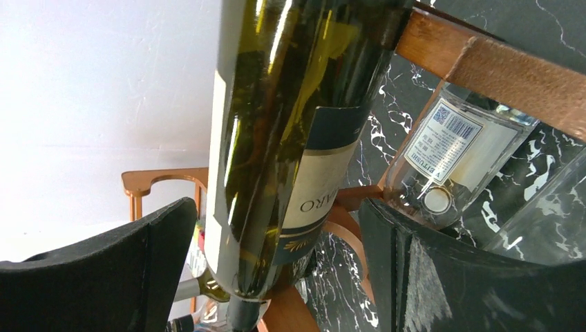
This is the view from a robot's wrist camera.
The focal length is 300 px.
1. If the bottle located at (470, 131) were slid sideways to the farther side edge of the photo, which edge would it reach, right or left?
left
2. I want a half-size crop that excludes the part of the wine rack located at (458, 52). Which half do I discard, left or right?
right
